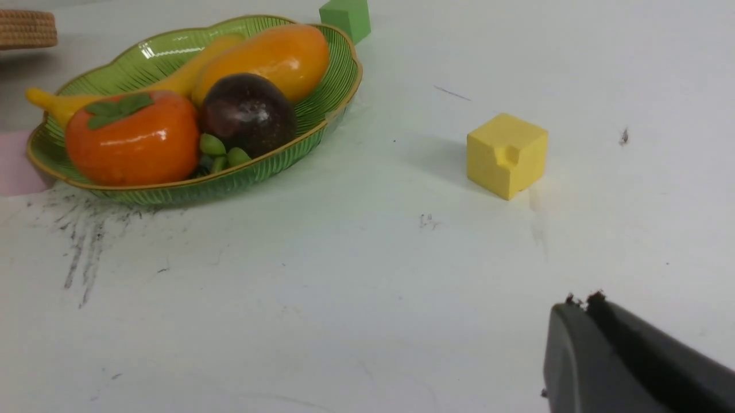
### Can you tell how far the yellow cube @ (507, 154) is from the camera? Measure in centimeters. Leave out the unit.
30.9

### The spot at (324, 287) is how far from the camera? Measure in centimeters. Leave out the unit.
28.9

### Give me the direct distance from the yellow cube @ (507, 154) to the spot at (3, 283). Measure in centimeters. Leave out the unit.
32.0

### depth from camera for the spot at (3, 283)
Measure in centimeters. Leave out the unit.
32.5

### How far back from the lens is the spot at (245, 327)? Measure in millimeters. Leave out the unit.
276

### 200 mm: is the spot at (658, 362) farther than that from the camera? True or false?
False.

